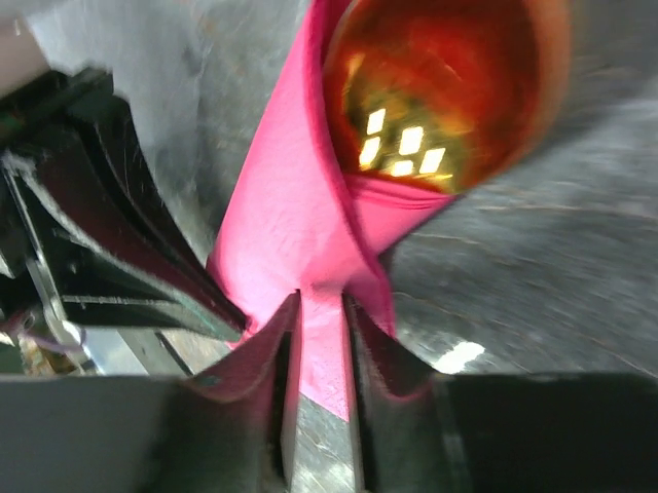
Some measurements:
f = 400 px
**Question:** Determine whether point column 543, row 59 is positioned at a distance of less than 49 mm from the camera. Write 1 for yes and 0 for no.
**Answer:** 0

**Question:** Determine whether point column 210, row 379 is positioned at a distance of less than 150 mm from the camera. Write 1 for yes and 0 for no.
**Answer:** 1

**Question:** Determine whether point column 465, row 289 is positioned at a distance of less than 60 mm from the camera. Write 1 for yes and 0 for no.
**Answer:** 0

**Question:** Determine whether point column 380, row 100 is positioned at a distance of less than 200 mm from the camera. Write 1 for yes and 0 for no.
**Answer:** 1

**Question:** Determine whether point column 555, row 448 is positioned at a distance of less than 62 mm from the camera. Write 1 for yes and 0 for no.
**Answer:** 1

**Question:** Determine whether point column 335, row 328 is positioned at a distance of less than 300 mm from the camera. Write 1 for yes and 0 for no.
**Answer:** 1

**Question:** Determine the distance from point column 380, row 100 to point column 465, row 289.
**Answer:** Roughly 57 mm

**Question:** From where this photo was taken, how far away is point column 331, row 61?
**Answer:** Roughly 97 mm

